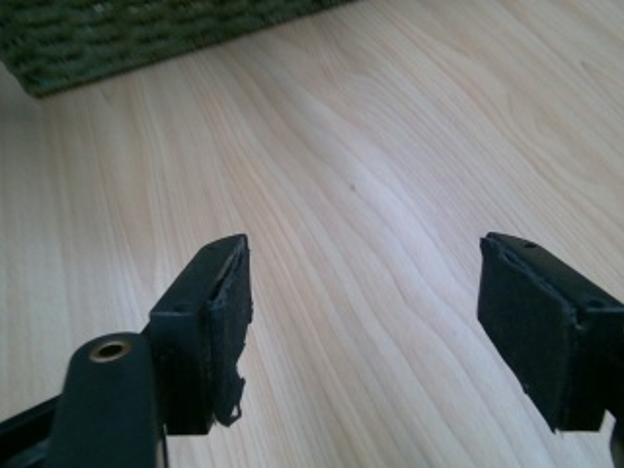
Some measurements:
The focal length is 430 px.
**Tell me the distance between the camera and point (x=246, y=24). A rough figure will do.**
~30 centimetres

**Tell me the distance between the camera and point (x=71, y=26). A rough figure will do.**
~26 centimetres

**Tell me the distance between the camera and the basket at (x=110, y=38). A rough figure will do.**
~27 centimetres

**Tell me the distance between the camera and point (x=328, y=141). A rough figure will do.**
~25 centimetres

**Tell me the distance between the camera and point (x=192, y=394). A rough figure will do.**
~7 centimetres

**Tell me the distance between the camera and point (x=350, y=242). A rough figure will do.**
~21 centimetres

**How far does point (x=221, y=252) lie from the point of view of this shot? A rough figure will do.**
~9 centimetres

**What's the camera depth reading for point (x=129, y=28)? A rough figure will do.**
~27 centimetres

